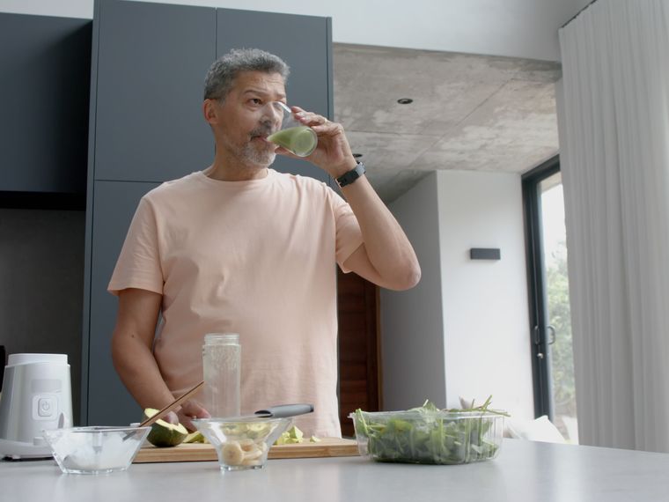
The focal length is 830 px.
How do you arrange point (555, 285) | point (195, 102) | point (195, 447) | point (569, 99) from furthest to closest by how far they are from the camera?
1. point (555, 285)
2. point (569, 99)
3. point (195, 102)
4. point (195, 447)

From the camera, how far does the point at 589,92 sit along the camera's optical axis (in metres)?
3.81

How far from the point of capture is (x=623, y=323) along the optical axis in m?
3.54

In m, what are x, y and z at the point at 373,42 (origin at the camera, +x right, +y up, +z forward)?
(0.18, 0.96, 3.83)

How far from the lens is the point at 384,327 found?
7430 mm

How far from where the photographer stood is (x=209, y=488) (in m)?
0.82

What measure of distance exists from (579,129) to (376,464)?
3.21 meters

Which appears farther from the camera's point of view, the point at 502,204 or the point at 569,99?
the point at 502,204

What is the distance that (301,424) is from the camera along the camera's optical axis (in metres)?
1.72

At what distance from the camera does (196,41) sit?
10.9 feet

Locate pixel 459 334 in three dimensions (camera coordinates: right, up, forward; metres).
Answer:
(0.90, -0.59, 5.95)

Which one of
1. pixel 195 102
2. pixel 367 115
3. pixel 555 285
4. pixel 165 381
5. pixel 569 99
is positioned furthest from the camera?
pixel 555 285

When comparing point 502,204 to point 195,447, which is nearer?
point 195,447

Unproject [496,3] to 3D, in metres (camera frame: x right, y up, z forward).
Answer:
(0.78, 1.19, 4.02)

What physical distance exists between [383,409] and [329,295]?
5641 mm

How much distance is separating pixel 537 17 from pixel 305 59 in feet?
4.47

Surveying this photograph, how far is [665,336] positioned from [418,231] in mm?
3402

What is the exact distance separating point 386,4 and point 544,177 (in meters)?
2.56

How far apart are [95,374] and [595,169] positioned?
91.6 inches

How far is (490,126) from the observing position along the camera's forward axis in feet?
16.7

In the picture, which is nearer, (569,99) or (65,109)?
(65,109)

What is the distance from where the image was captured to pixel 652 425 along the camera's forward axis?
3322mm

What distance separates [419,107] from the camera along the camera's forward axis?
186 inches
